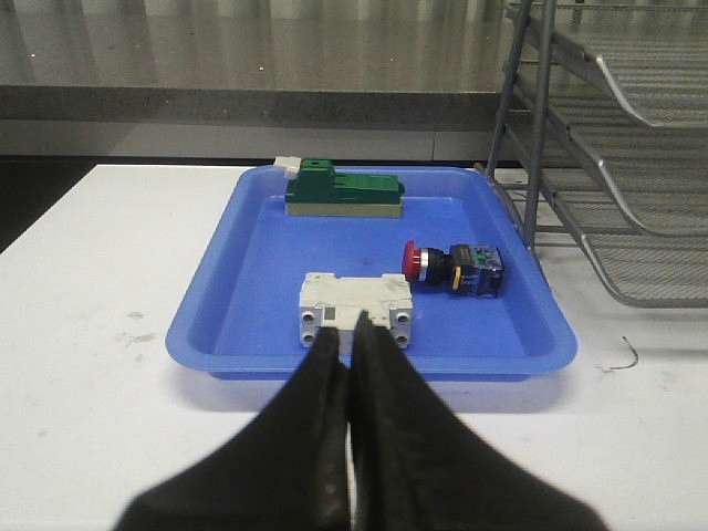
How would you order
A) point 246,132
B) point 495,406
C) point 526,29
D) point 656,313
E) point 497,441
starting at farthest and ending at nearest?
point 246,132, point 526,29, point 656,313, point 495,406, point 497,441

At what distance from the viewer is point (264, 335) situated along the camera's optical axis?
38.8 cm

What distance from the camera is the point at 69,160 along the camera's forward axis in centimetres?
68.7

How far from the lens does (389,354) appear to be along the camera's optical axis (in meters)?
0.10

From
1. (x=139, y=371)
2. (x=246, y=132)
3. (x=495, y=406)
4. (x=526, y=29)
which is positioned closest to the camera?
(x=495, y=406)

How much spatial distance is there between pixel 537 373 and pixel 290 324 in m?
0.17

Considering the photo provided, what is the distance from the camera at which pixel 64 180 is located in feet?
2.31

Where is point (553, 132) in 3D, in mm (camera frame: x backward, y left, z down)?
(-440, -160, -88)

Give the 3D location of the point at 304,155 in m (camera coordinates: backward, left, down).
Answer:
(-0.685, 0.063, -0.108)

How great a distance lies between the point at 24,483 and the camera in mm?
284

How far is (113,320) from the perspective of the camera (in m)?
0.40

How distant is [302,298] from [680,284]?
1.016 ft

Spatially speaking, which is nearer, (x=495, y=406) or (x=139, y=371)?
(x=495, y=406)

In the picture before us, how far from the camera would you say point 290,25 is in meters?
1.11

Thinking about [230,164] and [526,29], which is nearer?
[526,29]

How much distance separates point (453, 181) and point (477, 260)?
7.18 inches

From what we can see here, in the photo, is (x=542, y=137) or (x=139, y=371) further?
(x=542, y=137)

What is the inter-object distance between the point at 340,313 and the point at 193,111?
1.324ft

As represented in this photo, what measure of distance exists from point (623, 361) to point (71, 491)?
344 millimetres

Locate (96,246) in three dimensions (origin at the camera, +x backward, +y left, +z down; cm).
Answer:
(-50.0, 23.6, 0.5)

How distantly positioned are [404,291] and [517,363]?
0.292ft

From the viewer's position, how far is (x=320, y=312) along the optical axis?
1.180ft

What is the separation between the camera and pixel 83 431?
1.030 ft
